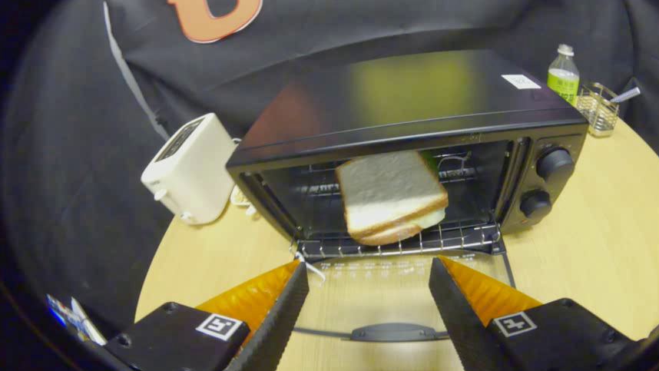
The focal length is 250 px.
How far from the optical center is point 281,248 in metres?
0.352

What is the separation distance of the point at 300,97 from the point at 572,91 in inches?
17.58

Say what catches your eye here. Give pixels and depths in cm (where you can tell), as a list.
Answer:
- white boxy pop-up toaster (190,168): 40.0 cm
- small wire mesh holder (597,109)
- green label (564,75): 22.7 cm
- silvery wire rack (409,242)
- light wooden tabletop (624,226)
- black toaster oven (409,141): 15.8 cm

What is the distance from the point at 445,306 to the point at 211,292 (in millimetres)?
348

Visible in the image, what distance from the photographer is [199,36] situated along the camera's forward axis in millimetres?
495

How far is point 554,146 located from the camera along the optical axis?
0.131 metres

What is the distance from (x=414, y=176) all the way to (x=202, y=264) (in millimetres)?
377

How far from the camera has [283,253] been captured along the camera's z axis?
0.345 metres

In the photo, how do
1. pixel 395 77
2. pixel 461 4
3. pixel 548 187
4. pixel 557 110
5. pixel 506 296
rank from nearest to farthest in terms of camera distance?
pixel 506 296 < pixel 557 110 < pixel 548 187 < pixel 395 77 < pixel 461 4

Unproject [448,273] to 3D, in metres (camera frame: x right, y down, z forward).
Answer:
(0.064, 0.058, 0.119)

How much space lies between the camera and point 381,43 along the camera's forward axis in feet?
1.631

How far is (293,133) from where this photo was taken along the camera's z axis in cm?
20.9

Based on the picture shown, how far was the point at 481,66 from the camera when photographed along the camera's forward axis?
8.29 inches

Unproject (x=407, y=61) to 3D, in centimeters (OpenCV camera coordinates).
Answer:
(9.7, -18.7, 27.3)

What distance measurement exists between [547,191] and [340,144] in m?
0.203

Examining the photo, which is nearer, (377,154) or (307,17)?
(377,154)

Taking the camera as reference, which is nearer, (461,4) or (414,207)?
(414,207)

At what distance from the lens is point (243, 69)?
575 millimetres
